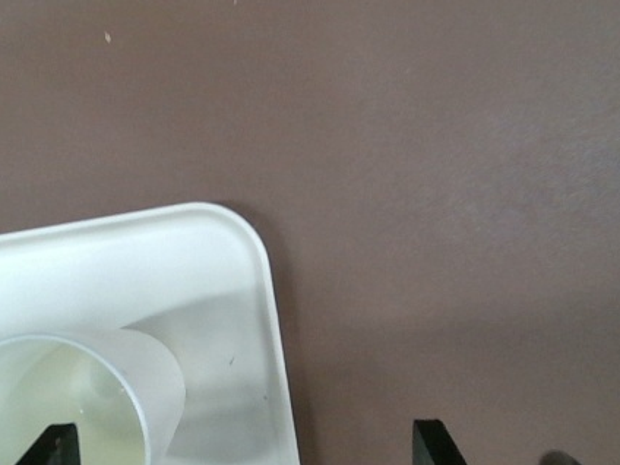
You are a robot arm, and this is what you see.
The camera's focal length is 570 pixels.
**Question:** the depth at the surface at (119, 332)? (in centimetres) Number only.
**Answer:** 26.0

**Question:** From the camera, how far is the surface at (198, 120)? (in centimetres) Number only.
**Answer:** 26.9

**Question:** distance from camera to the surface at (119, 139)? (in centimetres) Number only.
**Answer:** 27.0

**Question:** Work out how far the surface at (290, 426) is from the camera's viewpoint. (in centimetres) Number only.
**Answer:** 25.7

